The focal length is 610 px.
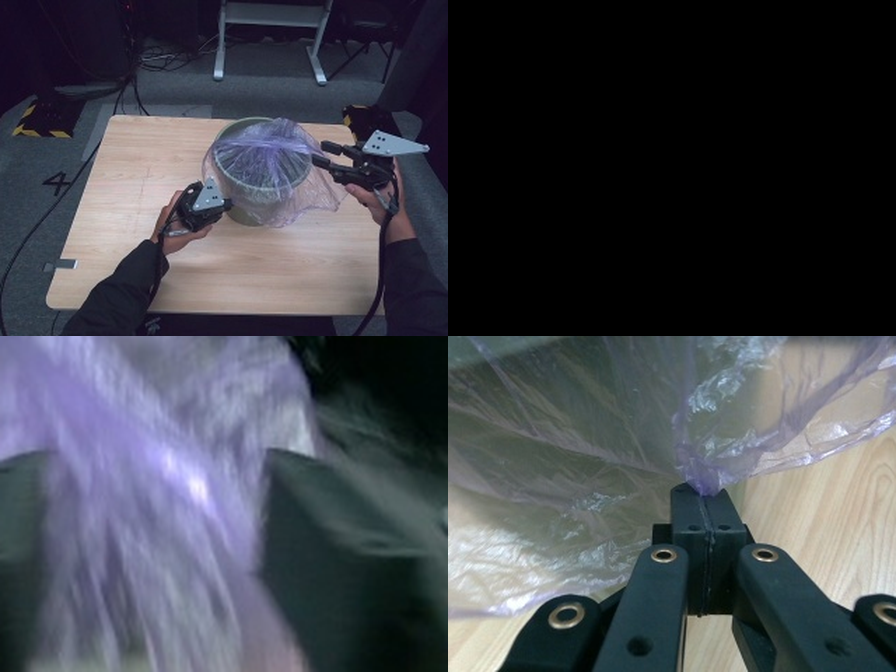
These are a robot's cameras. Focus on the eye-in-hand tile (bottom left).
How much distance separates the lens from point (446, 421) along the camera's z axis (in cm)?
177.6

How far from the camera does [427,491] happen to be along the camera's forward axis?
1866mm

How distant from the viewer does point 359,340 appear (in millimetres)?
2087

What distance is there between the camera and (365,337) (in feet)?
6.78
